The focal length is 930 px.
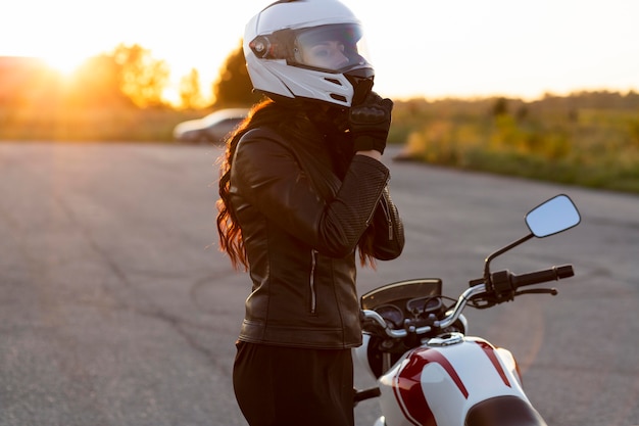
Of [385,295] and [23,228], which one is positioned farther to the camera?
[23,228]

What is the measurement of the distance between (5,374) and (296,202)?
3.96 m

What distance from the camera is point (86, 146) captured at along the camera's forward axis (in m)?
33.3

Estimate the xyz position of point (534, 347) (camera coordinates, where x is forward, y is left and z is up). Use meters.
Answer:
(6.38, -1.47, -0.92)

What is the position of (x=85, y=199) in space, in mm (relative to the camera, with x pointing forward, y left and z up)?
(15367, 3870, 219)

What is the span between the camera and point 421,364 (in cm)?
240

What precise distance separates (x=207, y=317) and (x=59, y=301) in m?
1.37

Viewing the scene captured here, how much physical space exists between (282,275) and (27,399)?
3.26 m

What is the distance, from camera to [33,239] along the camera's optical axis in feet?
36.0

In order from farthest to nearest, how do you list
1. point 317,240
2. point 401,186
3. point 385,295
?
point 401,186 → point 385,295 → point 317,240

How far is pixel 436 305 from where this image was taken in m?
2.77

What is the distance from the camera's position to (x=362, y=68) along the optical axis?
8.38ft

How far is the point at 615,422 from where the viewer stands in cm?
487

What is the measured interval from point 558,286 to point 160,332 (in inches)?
147

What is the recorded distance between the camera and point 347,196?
2.31 m

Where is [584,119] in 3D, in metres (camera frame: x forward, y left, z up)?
(59.06, -16.82, 5.96)

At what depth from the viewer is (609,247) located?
10773 mm

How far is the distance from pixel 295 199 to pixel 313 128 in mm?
310

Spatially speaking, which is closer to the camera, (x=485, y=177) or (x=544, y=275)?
(x=544, y=275)

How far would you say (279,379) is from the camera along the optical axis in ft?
8.07

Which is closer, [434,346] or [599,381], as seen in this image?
[434,346]

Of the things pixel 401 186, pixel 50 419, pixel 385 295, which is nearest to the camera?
pixel 385 295

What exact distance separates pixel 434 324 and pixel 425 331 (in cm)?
4
